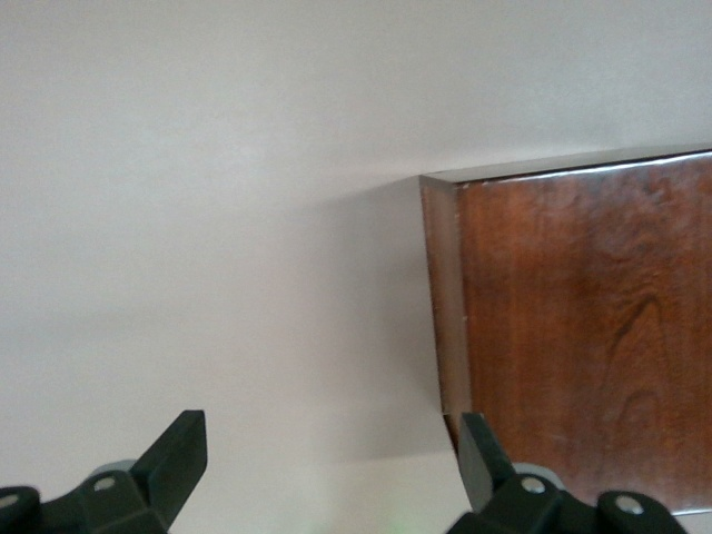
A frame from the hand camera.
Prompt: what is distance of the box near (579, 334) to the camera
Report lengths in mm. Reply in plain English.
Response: About 370 mm from the camera.

